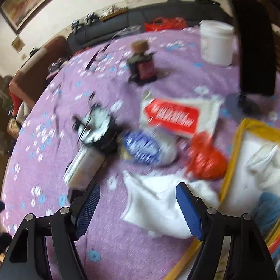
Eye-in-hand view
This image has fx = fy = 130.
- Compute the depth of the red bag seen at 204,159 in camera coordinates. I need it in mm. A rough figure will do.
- Maybe 137 mm.
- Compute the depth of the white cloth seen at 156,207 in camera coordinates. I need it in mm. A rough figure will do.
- Maybe 117 mm.
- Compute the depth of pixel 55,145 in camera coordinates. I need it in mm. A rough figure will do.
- Maybe 261 mm.
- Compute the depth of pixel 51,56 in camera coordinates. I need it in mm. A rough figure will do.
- Maybe 1067 mm.
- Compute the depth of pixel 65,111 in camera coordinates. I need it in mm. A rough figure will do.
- Maybe 307 mm.
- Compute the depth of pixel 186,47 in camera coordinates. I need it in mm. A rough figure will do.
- Maybe 313 mm.
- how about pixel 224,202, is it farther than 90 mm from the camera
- yes
